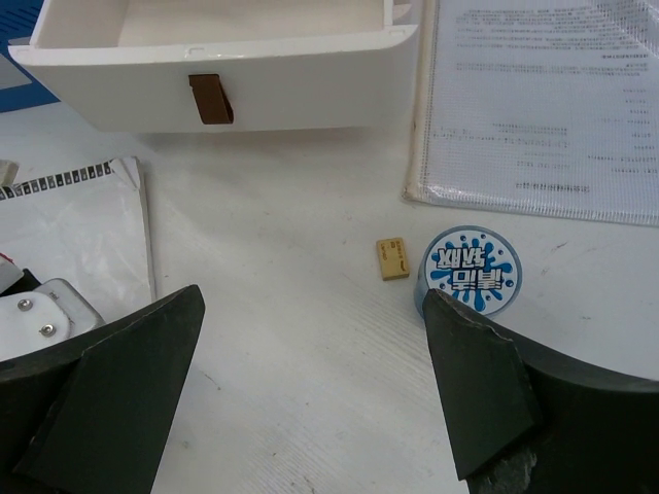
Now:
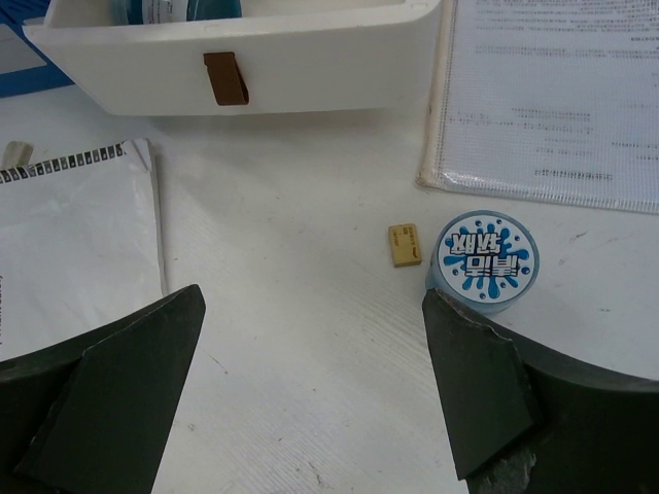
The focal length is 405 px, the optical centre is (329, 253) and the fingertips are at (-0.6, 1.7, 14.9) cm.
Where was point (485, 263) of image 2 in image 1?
[471, 277]
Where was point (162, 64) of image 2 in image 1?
[147, 85]
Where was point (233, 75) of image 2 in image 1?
[217, 96]
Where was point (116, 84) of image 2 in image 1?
[104, 105]
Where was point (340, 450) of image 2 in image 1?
[334, 462]
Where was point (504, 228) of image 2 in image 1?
[487, 243]
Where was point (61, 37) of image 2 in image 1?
[46, 57]
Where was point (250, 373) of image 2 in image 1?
[243, 388]
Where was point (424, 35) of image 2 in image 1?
[403, 59]
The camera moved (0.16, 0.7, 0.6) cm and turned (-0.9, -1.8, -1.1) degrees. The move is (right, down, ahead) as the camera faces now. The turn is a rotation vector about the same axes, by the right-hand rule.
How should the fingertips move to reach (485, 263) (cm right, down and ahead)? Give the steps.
Match in image 1: (471, 277)
Lens distortion: small
Without the rotation = (471, 277) rotated by (0.9, 1.8, 1.1) degrees = (485, 274)
Disparity in y = 274 - 263 = 11 px
Pixels from centre = 274 - 253 = 21 px
Depth = (focal length * move down - pixels from centre * move ahead) / disparity = (405 * 0.7 - 21 * 0.6) / 11 = (283.5 - 12.6) / 11 = 270.9 / 11 = 24.6 cm
Right of the camera = (x - centre x) * depth / focal length = (485 - 329) * 24.6 / 405 = 9.5 cm
Down from the camera = (y - centre y) * depth / focal length = (263 - 253) * 24.6 / 405 = 0.6 cm
From the fingertips = (right, down, depth) - fingertips = (9.5, 0.6, 24.6) - (-0.6, 1.7, 14.9) = (10.1, -1.1, 9.7) cm
Between the fingers? no
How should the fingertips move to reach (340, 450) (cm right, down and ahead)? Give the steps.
Match in image 1: (334, 462)
Lens distortion: small
Without the rotation = (334, 462) rotated by (0.9, 1.8, 1.1) degrees = (343, 454)
Disparity in y = 454 - 450 = 4 px, too small to triangulate
Estimated depth ≈ 29.2 cm
Right of the camera ≈ 0.8 cm
Down from the camera ≈ 14.4 cm
From the fingertips = (right, down, depth) - fingertips = (0.8, 14.4, 29.2) - (-0.6, 1.7, 14.9) = (1.4, 12.7, 14.3) cm
Between the fingers? no
